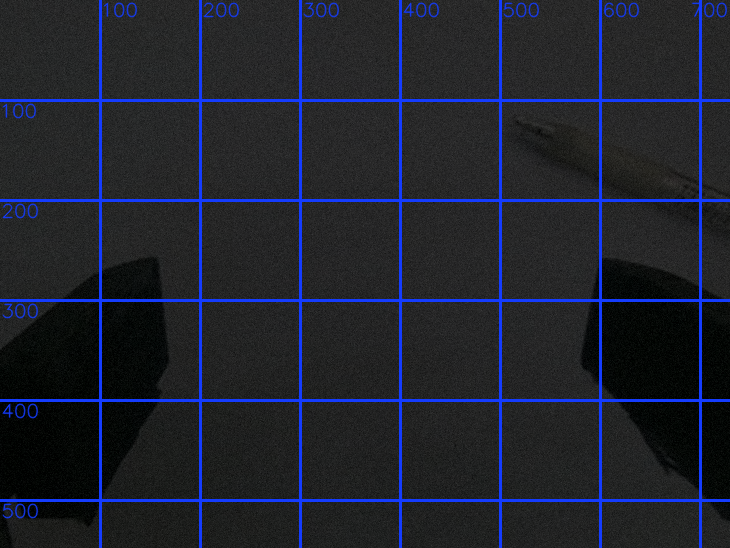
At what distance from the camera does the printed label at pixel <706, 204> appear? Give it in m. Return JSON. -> {"estimate_m": 0.173}
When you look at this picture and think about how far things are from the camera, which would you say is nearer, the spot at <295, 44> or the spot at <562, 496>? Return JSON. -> {"estimate": "spot at <562, 496>"}
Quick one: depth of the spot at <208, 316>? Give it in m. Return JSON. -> {"estimate_m": 0.133}
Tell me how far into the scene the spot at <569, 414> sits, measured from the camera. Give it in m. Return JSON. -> {"estimate_m": 0.133}
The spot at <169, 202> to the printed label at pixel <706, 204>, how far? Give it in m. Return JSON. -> {"estimate_m": 0.176}
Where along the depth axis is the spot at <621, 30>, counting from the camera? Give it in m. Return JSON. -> {"estimate_m": 0.244}
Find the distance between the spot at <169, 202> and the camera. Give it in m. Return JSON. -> {"estimate_m": 0.153}
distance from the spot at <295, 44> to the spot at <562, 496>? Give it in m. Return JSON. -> {"estimate_m": 0.188}
